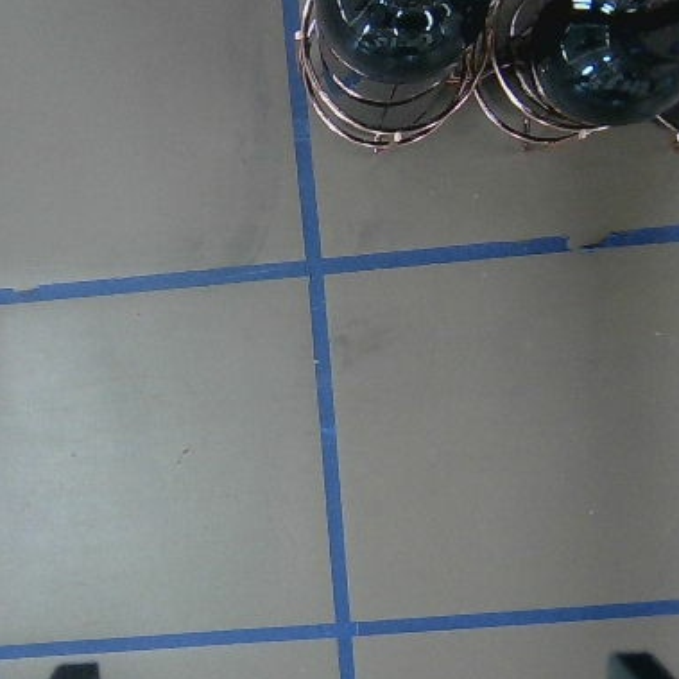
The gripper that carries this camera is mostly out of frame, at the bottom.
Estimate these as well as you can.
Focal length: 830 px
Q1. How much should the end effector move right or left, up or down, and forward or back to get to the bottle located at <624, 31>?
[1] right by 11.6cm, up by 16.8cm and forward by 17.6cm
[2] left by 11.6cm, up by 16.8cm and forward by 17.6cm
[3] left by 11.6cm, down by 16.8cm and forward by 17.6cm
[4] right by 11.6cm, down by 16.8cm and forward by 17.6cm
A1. 1

